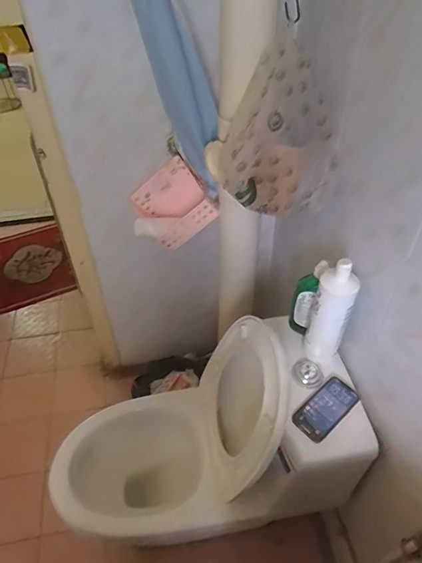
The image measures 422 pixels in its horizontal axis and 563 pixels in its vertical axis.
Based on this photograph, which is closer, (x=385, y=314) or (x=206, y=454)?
(x=385, y=314)

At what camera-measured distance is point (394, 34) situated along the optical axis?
0.658 metres

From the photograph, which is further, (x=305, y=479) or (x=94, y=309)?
(x=94, y=309)

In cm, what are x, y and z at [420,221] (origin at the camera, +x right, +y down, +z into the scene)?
(32.3, -9.3, 65.0)

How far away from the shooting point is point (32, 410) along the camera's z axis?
1528 millimetres

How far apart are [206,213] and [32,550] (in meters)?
1.120

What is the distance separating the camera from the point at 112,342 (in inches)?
61.14

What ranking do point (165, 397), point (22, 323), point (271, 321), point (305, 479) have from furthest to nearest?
point (22, 323) > point (165, 397) > point (271, 321) > point (305, 479)

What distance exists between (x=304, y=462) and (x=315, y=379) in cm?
17.2

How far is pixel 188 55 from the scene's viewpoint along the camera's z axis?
1.014 metres

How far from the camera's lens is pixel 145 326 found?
1.488 meters

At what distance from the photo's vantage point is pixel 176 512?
37.71 inches

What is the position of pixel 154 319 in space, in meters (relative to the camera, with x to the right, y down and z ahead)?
(-0.196, 0.134, 1.470)

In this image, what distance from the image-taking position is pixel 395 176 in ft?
2.299

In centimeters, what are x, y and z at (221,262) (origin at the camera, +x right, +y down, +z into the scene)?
(3.4, -6.2, 137.1)

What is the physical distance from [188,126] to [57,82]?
13.62 inches

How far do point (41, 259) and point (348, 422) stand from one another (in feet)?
5.390

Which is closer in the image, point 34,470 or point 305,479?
point 305,479

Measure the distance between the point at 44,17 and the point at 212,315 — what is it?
96.7 cm

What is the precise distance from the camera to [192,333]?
1508mm

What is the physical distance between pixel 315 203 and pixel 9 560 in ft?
4.328

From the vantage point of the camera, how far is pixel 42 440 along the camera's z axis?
4.768 ft

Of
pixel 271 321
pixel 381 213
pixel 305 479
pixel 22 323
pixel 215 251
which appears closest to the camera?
pixel 381 213
